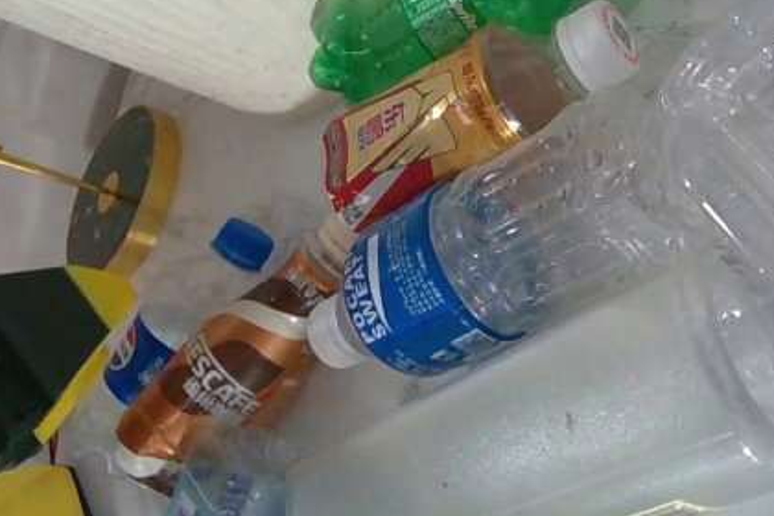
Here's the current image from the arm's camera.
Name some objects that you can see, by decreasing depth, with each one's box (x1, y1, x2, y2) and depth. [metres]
- blue label plastic bottle: [343, 186, 523, 376]; 0.245 m
- clear water bottle: [310, 83, 687, 376]; 0.212 m

